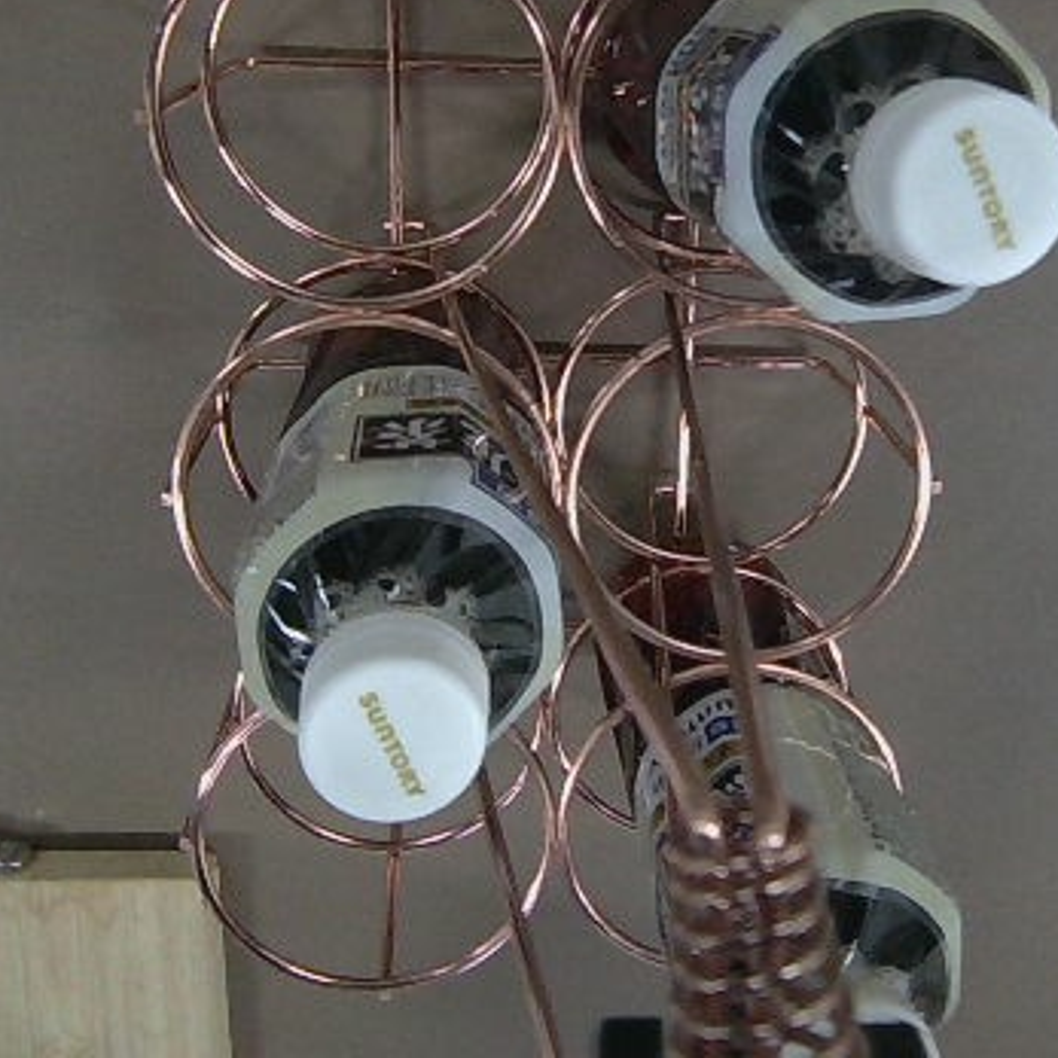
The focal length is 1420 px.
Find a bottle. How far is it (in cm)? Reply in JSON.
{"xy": [394, 568], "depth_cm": 26.5}
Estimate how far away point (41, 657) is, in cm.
45.4
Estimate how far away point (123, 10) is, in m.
0.40
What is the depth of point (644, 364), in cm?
43.6
